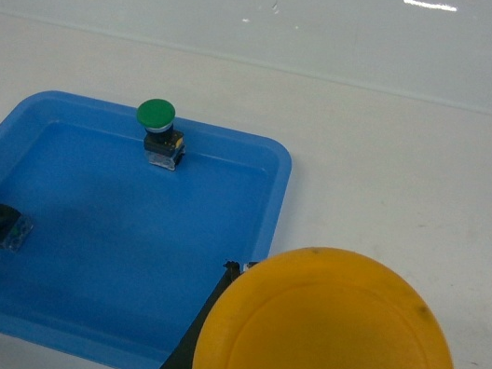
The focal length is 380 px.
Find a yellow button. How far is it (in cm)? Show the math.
Location: (322, 334)
Opposite edges: (201, 330), (442, 330)
Span in the image = 442 - 201 = 241 px
Physical span ~ 4.2 cm
Depth = focal length * physical span / span in the image = 380 * 4.2 / 241 = 6.6 cm
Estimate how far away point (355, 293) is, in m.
0.064
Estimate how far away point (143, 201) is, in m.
0.396
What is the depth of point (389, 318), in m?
0.063
